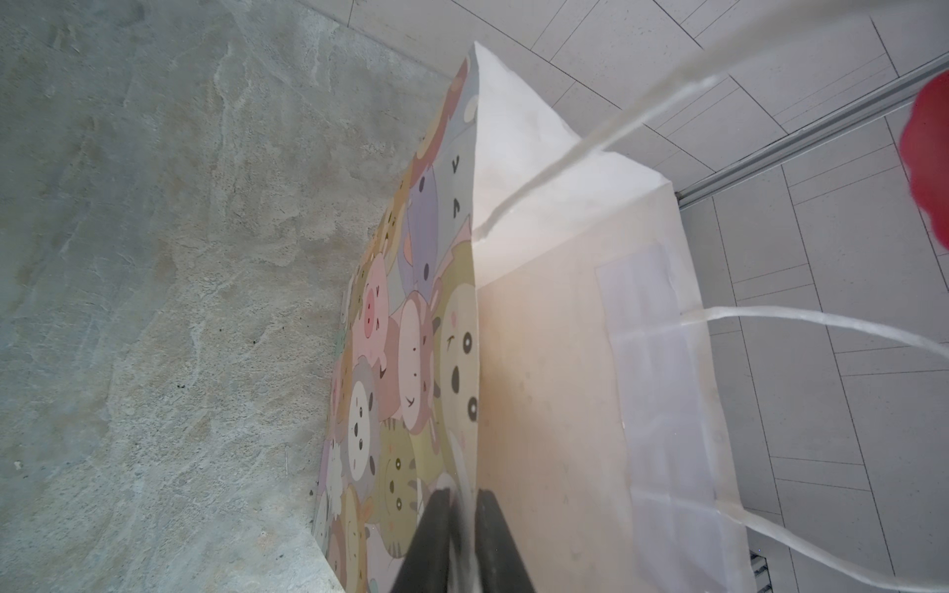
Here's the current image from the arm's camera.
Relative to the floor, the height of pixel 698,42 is 7 inches.
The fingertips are 10 inches off the floor.
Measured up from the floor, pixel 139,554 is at 0 inches.
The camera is 13 inches above the floor.
